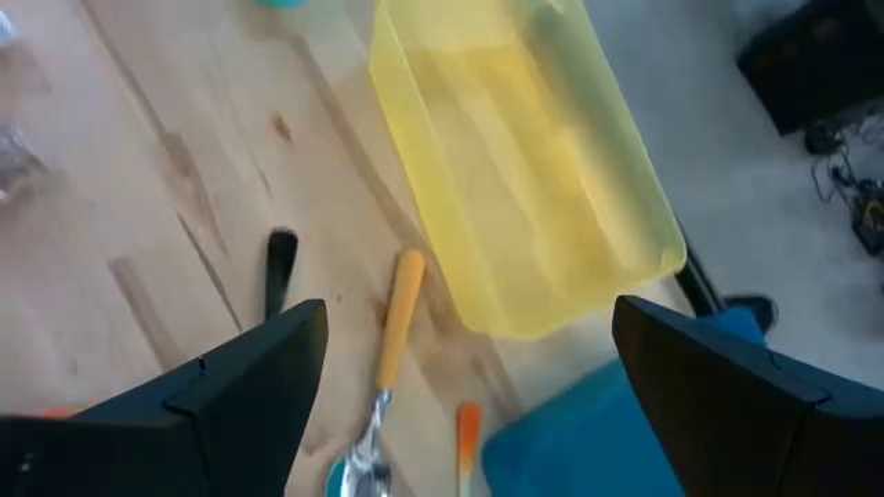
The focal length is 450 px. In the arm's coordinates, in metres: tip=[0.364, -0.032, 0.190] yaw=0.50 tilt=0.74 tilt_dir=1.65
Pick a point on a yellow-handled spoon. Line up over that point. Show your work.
Yellow-handled spoon: pixel (361, 470)
Going straight down, the gripper lands at: (345, 361)
Error right in the image ≈ 0.013 m
Error up in the image ≈ -0.064 m
Image right, in the arm's axes = (cos(yaw), sin(yaw)) = (cos(0.50), sin(0.50)) = (0.878, 0.479)
Image up, in the arm's axes = (-sin(yaw), cos(yaw)) = (-0.479, 0.878)
Move = error right × image right + error up × image up = 0.013 × (0.878, 0.479) + (-0.064) × (-0.479, 0.878) = (0.042, -0.050) m
New position = tip + move = (0.364, -0.032) + (0.042, -0.050) = (0.406, -0.082) m
Length of the move = √(0.042² + (-0.050)²) = 0.065 m
Lined up before the move (within 0.02 m)? 0.065 ≥ 0.02, so no
